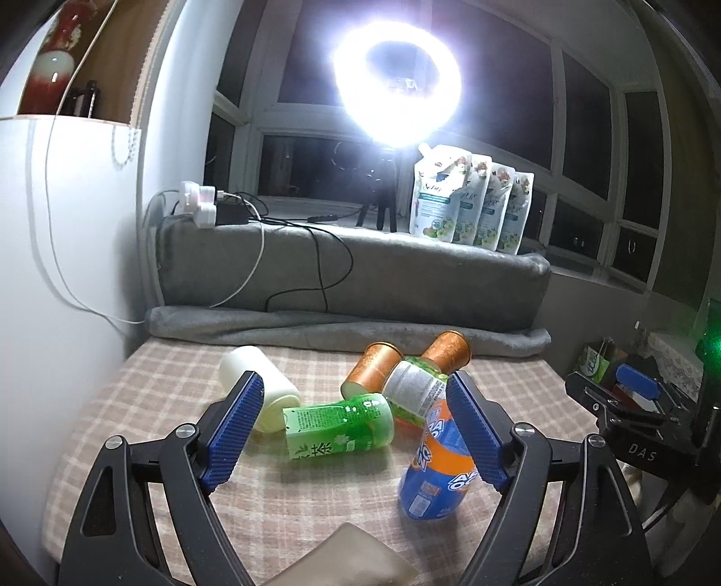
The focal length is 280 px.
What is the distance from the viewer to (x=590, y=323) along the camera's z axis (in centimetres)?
60.7

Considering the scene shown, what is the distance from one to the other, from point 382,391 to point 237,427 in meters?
0.258

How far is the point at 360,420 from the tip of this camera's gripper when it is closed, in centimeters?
16.9

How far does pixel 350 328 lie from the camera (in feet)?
1.588

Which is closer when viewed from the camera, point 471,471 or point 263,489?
point 471,471

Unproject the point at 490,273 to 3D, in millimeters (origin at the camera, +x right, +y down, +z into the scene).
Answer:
(273, -53, 513)

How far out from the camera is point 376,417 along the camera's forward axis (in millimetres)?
276

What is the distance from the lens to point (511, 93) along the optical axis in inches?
39.76

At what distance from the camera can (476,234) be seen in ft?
2.033

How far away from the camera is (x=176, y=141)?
0.461m

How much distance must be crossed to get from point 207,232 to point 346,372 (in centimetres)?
34.2

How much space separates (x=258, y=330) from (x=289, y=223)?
0.198 meters

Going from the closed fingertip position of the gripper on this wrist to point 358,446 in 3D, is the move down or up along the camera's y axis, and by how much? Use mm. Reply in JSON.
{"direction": "down", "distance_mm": 123}

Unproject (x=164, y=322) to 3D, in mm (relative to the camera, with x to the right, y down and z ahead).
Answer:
(-341, 41, 411)

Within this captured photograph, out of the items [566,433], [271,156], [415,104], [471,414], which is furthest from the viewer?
[271,156]

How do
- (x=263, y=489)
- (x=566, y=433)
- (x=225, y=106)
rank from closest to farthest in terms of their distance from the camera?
(x=263, y=489) → (x=566, y=433) → (x=225, y=106)

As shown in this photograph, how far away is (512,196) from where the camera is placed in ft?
1.971

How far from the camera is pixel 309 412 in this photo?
10.70 inches

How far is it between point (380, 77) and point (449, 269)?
448mm

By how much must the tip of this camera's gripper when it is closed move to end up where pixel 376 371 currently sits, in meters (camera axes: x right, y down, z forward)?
(0.028, 0.059, 0.227)

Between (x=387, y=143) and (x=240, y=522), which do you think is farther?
(x=387, y=143)

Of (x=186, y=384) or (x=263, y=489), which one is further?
(x=186, y=384)

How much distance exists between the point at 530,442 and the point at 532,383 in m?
0.485

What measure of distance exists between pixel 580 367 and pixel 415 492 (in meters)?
0.781

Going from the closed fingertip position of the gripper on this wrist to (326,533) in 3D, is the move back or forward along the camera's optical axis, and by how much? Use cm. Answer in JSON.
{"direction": "forward", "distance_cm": 5.7}

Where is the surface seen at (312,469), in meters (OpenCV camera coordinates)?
(-0.047, 0.184, 0.259)

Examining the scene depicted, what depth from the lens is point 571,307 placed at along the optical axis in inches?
22.62
